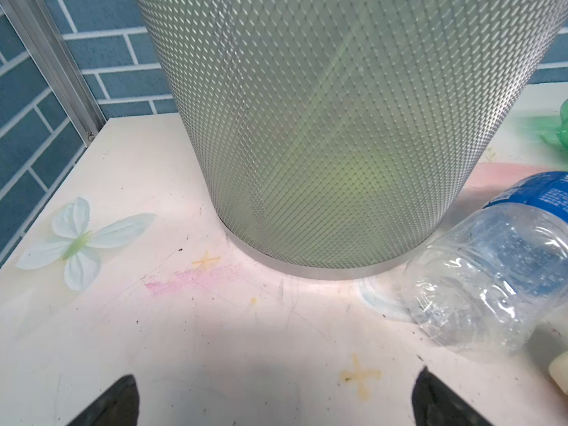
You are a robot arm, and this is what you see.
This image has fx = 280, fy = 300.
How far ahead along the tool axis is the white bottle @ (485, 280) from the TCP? 5.1cm
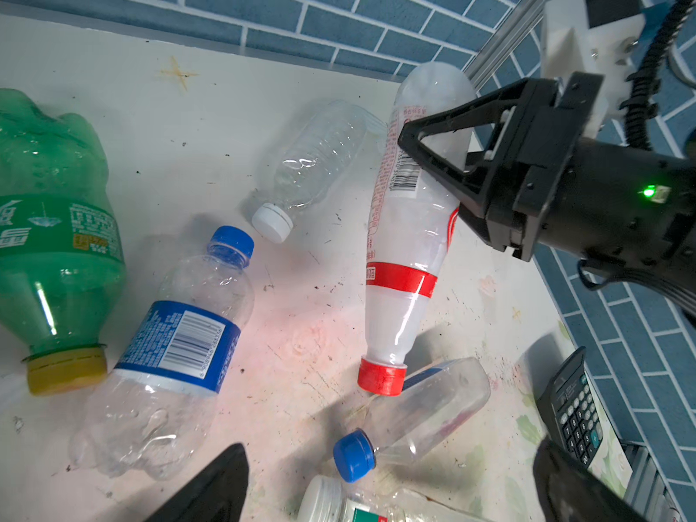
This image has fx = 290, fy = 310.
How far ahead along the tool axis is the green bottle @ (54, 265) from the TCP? 8.4cm
